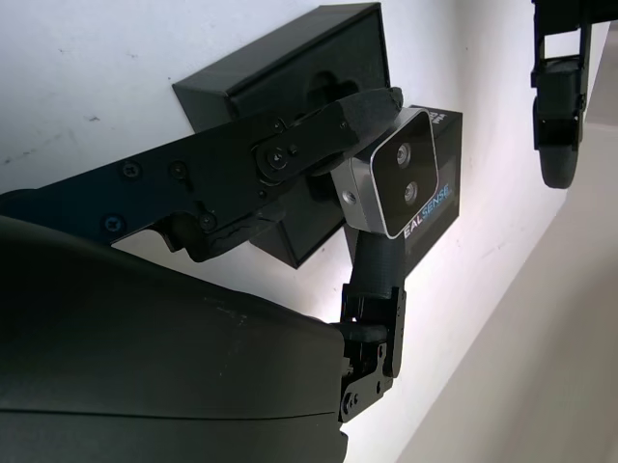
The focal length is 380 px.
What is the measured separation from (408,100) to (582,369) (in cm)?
104.5

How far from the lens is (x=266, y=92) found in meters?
0.13

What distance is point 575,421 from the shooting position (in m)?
0.92

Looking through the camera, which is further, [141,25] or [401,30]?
[401,30]

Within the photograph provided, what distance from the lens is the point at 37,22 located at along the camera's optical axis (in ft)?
0.37

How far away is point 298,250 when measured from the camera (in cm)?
17.6

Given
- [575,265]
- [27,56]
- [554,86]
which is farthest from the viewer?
[575,265]

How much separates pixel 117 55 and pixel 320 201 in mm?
96

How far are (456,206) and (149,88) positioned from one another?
23.8 cm

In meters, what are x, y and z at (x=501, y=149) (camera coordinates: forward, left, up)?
(0.450, -0.220, 0.098)

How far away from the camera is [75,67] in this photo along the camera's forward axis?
12.4cm

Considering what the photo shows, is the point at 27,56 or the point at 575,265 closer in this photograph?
the point at 27,56

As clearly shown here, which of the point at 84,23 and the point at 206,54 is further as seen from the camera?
the point at 206,54

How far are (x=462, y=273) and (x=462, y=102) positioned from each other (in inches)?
10.10

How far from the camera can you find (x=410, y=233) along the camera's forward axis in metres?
0.26

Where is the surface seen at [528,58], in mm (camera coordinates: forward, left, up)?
(417, -235, 193)

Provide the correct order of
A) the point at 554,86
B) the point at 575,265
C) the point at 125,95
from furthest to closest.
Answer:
the point at 575,265 > the point at 554,86 > the point at 125,95

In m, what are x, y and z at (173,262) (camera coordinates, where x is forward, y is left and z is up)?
(0.175, 0.066, -0.014)

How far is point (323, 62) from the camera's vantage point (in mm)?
149

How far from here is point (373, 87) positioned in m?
0.17

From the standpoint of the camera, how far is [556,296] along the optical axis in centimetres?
105.4

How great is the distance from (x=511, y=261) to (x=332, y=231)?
2.041 ft

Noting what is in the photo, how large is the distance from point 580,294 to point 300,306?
109.4 centimetres
